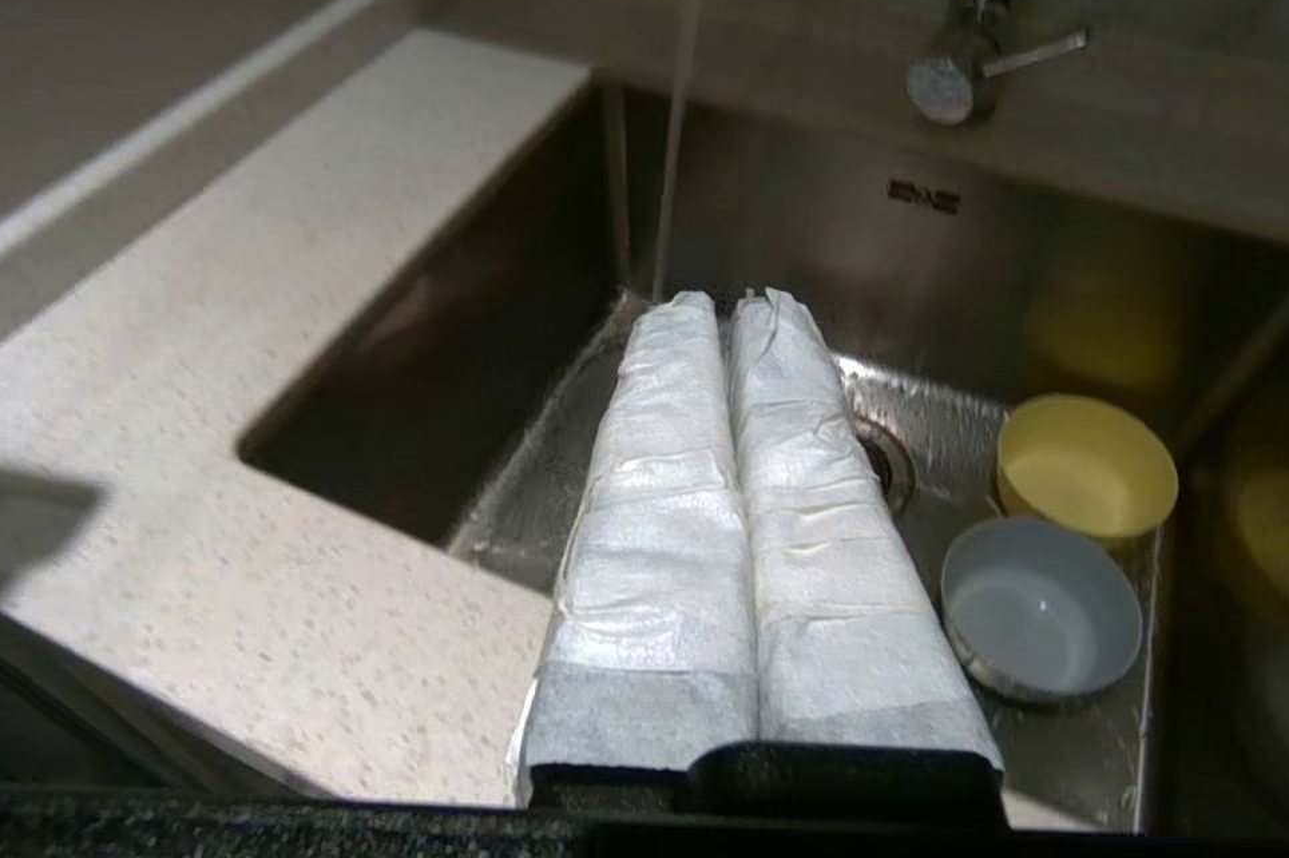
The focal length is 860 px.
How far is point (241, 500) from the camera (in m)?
0.397
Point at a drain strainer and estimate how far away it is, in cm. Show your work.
Location: (901, 479)
Opposite edges: (870, 419), (907, 501)
Apparent span = √((907 - 870)² + (501 - 419)²) = 90 px
Real span ≈ 7.3 cm
Distance = focal length × real span / apparent span = 860 × 7.3 / 90 = 69.8 cm
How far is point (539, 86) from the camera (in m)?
0.631
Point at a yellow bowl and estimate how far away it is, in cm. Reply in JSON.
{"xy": [1086, 461], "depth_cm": 64.3}
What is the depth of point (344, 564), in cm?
37.5
